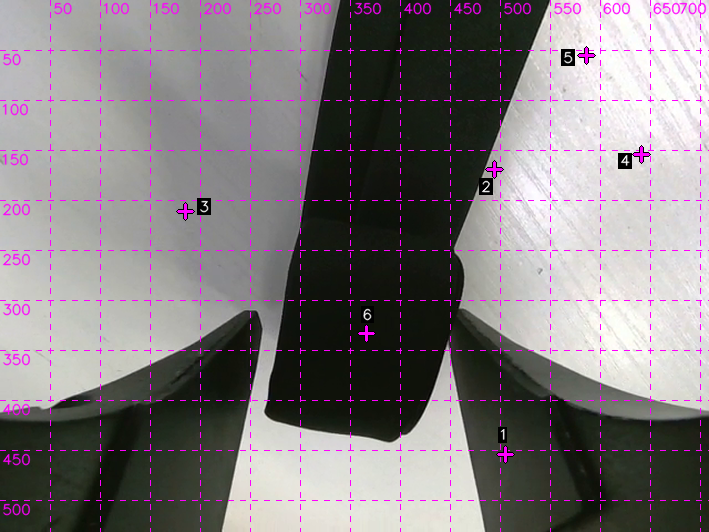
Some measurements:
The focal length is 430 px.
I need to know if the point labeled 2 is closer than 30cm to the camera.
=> Yes.
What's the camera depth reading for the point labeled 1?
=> 9.2cm.
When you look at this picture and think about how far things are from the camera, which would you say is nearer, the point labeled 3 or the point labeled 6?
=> The point labeled 6.
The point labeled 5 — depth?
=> 10.6cm.
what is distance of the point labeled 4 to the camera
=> 11.7cm.
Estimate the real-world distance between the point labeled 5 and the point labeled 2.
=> 3.5cm.
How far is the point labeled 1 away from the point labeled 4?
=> 8.9cm.
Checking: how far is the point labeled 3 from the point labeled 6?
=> 6.8cm.
